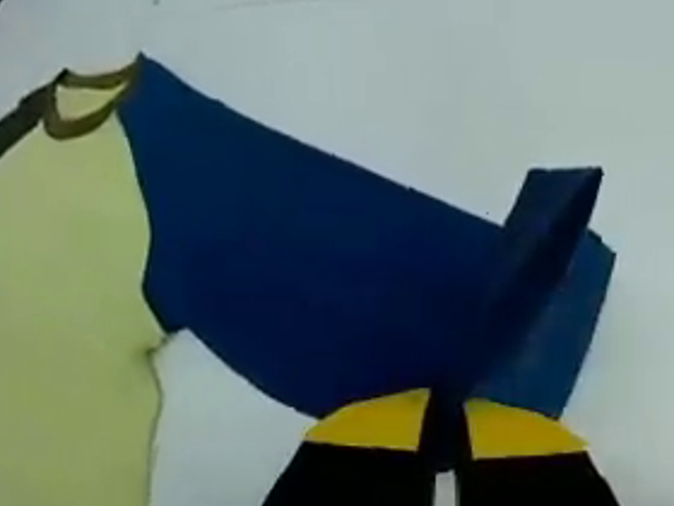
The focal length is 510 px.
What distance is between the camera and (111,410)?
0.259 metres

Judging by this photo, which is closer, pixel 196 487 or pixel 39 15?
pixel 196 487

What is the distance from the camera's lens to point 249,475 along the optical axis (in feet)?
0.726

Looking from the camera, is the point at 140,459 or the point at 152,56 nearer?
the point at 140,459

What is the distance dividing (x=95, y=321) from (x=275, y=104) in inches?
6.83

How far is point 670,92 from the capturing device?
0.211 metres

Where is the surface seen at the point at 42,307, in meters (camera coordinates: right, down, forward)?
(-0.205, 0.045, 0.309)

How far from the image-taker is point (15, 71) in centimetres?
48.1

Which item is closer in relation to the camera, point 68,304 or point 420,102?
point 420,102

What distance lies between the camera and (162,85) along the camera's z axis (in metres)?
0.341

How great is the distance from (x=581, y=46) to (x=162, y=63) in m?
0.302

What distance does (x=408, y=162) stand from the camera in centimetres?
25.2

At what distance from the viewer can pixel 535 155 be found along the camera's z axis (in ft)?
0.748

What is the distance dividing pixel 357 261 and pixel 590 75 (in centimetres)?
15.6

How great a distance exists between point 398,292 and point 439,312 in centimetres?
2.1

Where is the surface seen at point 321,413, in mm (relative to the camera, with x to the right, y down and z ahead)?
(-9, 71, 219)

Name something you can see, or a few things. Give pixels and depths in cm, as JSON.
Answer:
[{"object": "sleeve", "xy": [314, 271], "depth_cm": 24.3}]

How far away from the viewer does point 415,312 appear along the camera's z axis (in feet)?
0.720
